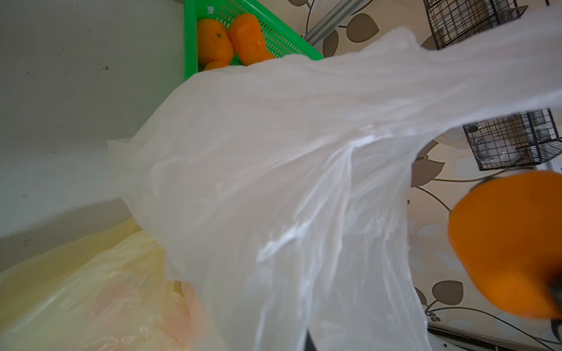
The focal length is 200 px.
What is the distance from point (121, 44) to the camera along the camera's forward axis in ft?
0.922

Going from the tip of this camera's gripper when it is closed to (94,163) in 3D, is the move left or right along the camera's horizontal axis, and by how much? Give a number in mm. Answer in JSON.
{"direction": "left", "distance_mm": 221}

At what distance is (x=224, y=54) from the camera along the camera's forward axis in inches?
13.34

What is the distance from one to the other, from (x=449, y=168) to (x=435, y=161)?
0.112ft

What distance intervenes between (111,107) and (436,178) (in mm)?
741

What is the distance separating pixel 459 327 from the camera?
1.999ft

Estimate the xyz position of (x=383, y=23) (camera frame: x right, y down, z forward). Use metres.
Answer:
(0.293, -0.402, 0.555)

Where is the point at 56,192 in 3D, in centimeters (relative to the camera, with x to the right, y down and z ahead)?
(-23.6, 1.7, 20.6)

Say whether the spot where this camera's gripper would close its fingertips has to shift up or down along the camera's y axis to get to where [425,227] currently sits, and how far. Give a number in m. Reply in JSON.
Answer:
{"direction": "down", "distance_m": 0.103}

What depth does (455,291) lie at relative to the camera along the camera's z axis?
59.4 cm

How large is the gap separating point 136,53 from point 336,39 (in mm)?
589

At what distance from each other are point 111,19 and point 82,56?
75 millimetres

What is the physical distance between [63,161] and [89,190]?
0.037m

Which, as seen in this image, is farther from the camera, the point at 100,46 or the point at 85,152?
the point at 100,46

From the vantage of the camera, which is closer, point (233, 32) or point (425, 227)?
point (233, 32)

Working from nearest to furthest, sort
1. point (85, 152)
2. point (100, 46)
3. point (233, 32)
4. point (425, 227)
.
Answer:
point (85, 152) → point (100, 46) → point (233, 32) → point (425, 227)

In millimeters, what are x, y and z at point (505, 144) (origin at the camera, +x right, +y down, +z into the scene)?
(413, -51, 358)

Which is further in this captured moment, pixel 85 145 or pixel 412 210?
pixel 412 210

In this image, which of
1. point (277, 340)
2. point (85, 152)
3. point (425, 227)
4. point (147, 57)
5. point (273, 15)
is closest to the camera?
point (277, 340)

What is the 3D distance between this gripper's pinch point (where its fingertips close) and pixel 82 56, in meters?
0.350

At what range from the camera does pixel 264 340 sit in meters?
0.059

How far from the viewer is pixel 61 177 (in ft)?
0.693

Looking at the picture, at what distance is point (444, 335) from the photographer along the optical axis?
25.20 inches

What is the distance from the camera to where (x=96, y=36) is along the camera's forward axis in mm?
262

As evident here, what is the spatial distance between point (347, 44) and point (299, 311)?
0.733m

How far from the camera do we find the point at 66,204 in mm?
209

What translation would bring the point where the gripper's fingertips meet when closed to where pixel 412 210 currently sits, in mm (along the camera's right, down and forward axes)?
(418, 56, 525)
